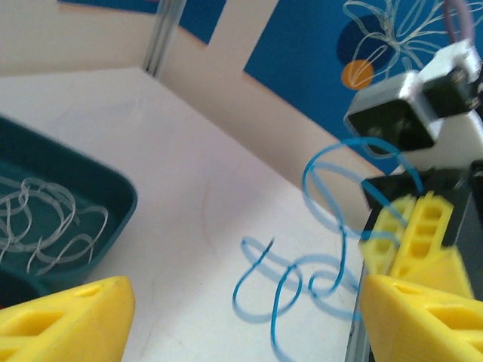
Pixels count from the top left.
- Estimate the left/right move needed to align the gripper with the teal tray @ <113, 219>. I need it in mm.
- Left 171 millimetres.
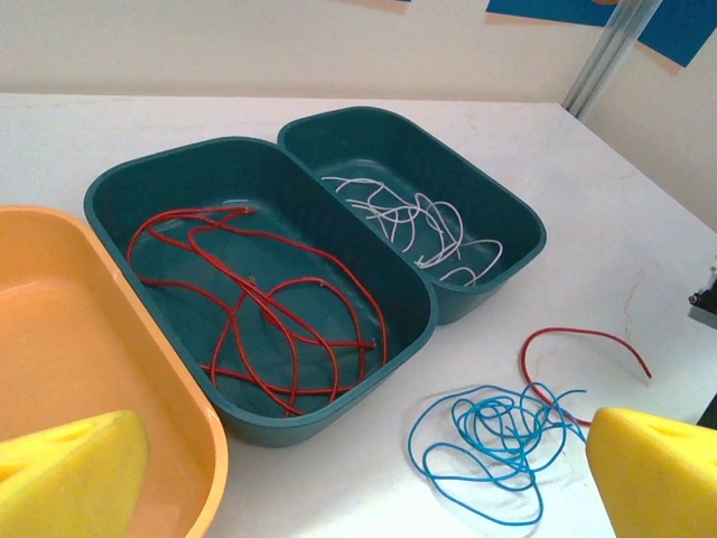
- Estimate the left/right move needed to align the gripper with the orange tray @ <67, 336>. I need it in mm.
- Left 195 millimetres.
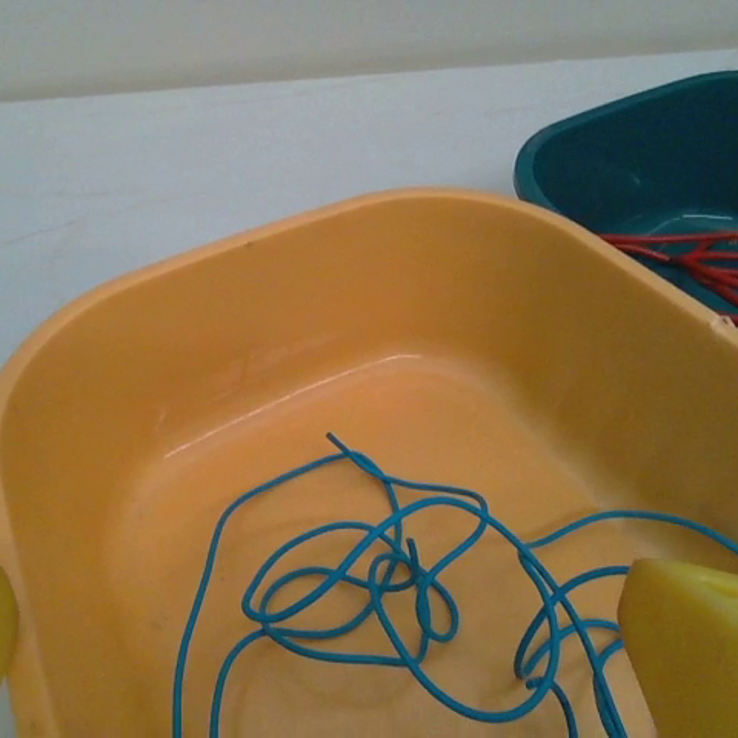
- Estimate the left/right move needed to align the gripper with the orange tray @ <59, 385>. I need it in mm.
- Left 61 millimetres.
